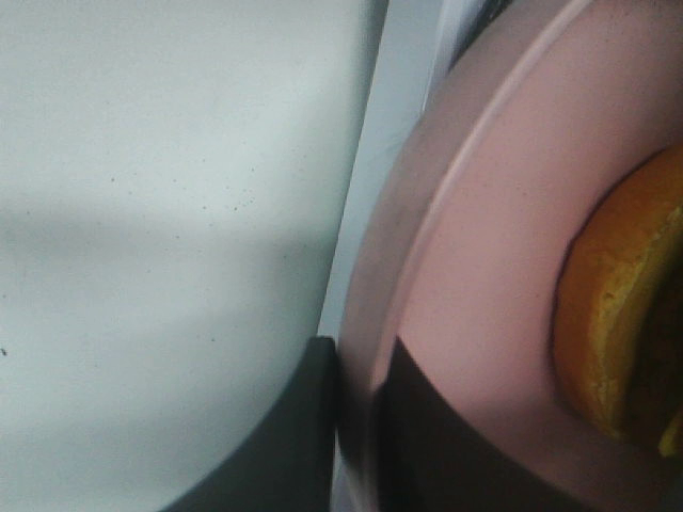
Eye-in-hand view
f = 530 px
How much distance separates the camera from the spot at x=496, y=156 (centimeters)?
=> 12 centimeters
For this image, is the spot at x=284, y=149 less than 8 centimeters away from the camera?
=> no
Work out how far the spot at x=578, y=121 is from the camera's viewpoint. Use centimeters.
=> 13 centimeters
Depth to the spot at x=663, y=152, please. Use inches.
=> 6 inches
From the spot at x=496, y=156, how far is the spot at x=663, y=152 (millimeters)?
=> 58 millimeters
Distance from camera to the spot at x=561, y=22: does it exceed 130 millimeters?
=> no
